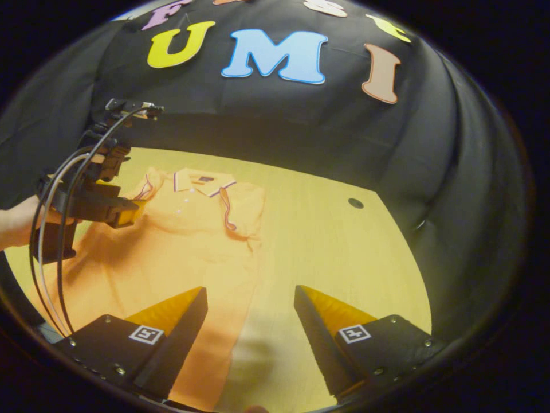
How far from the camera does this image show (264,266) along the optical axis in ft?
0.913

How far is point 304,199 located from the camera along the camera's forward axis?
1.571 feet

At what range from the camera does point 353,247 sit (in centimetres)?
35.4

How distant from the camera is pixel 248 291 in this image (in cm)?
23.3

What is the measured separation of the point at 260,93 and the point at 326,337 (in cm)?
66.4

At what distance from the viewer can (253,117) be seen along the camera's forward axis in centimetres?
54.8

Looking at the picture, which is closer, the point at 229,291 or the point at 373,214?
the point at 229,291

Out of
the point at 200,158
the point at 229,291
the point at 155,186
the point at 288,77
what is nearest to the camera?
the point at 229,291

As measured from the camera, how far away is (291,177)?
0.585 meters

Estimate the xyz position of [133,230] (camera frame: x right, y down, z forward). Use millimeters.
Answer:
(-261, 51, 266)

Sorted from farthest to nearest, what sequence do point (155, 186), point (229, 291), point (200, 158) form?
point (200, 158), point (155, 186), point (229, 291)

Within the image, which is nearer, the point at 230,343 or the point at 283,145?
the point at 230,343

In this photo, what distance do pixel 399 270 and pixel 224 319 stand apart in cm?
35.8

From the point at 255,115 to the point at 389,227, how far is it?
1.861 feet

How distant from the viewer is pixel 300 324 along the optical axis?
0.201m

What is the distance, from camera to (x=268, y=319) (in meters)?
0.202

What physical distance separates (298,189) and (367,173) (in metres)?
0.321

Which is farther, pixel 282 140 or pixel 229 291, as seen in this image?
pixel 282 140

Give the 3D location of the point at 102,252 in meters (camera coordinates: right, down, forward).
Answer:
(-0.295, 0.090, 0.201)

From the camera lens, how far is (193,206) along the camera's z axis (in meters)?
0.360

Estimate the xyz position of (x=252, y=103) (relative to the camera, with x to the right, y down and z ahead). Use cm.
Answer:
(-6.1, -38.9, 52.1)

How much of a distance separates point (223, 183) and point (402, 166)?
652mm

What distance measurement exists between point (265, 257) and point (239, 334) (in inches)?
5.82
